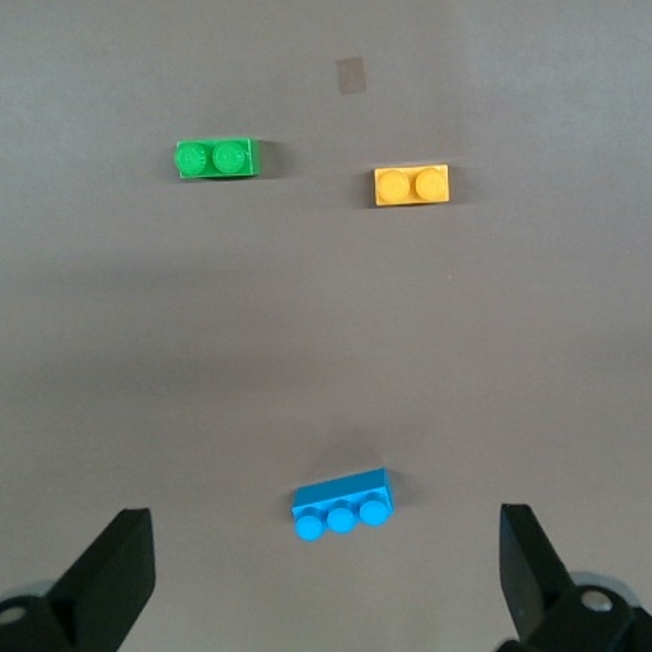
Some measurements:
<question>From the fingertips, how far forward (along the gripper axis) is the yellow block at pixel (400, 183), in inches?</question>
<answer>13.5 inches.</answer>
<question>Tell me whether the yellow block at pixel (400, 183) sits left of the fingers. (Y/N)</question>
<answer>N.</answer>
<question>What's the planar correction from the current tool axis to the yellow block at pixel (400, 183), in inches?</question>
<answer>Right 1.5 inches; up 5.0 inches.</answer>
